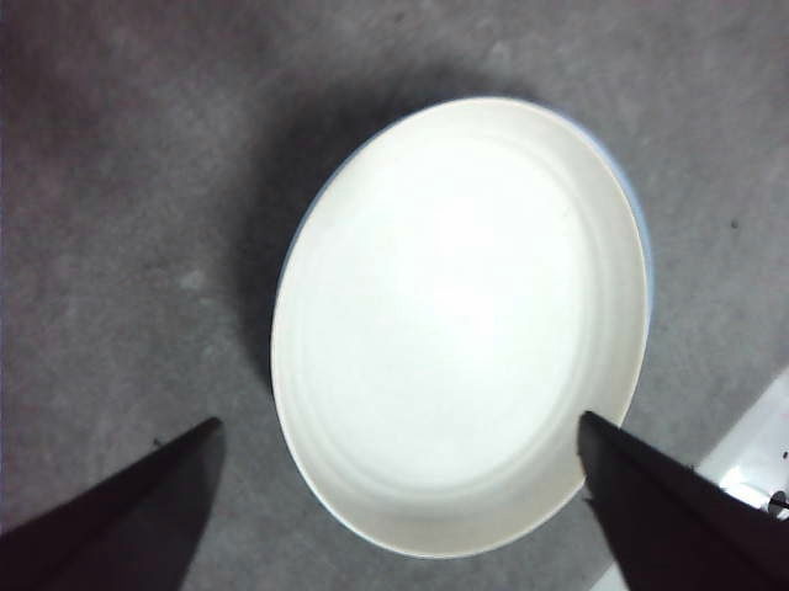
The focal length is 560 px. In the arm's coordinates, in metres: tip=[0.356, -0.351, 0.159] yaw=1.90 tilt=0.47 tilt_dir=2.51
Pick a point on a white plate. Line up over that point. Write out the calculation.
White plate: pixel (464, 294)
Where the gripper would land: (298, 343)
Error right in the image ≈ 0.085 m
Error up in the image ≈ 0.015 m
Image right, in the arm's axes = (cos(yaw), sin(yaw)) = (cos(1.90), sin(1.90)) = (-0.323, 0.946)
Image up, in the arm's axes = (-sin(yaw), cos(yaw)) = (-0.946, -0.323)
Move = error right · image right + error up · image up = 0.085 · (-0.323, 0.946) + 0.015 · (-0.946, -0.323) = (-0.042, 0.076) m
Goal = tip + move = (0.356, -0.351) + (-0.042, 0.076) = (0.314, -0.275) m
Length of the move = √((-0.042)² + 0.076²) = 0.087 m
Lined up before the move (within 0.02 m)? 0.087 ≥ 0.02, so no
